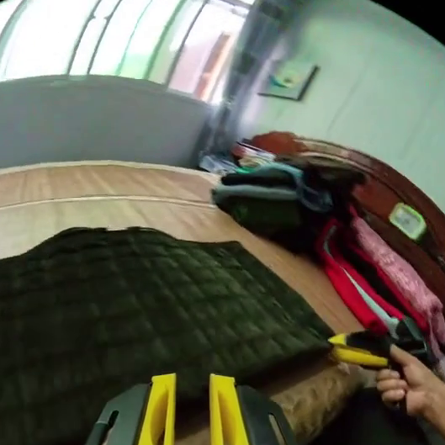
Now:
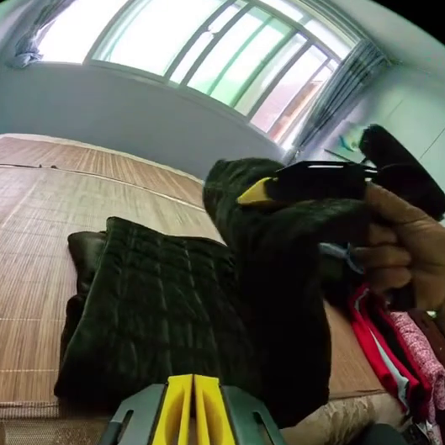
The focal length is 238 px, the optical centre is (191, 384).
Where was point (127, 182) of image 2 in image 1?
[33, 200]
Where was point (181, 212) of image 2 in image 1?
[91, 210]
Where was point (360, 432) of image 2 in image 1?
[348, 405]
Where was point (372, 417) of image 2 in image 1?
[358, 382]
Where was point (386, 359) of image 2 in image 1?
[369, 300]
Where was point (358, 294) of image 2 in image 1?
[325, 233]
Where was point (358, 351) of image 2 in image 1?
[333, 299]
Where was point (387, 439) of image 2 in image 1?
[380, 410]
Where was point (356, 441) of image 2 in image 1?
[345, 415]
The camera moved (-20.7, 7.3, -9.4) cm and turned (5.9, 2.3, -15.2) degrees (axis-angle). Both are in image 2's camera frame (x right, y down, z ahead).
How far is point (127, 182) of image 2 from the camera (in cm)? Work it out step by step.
Same point in image 1: (33, 200)
Lens distortion: too large to triangulate
Depth ~ 89.4 cm
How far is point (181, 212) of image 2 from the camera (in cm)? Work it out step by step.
Same point in image 1: (91, 210)
Lens distortion: too large to triangulate
Depth ~ 90.4 cm
